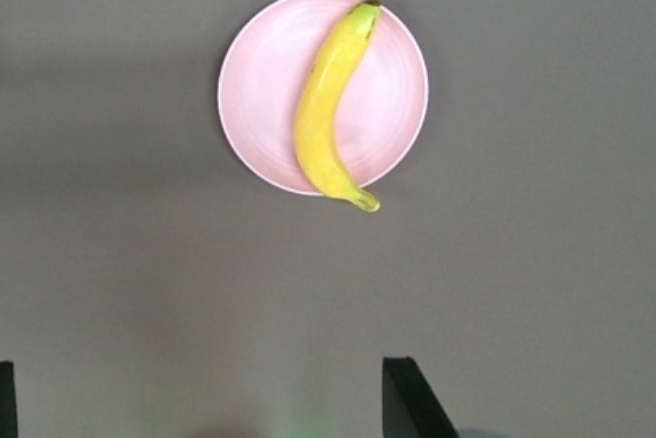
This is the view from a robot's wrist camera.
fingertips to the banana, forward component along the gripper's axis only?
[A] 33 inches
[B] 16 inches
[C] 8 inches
B
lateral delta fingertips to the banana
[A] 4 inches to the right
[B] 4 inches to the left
A
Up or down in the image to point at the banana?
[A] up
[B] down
A
